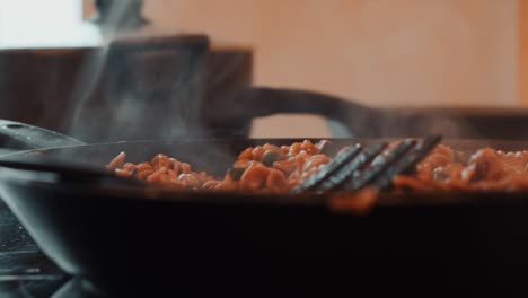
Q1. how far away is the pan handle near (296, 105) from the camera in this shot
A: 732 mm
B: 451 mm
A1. A: 732 mm

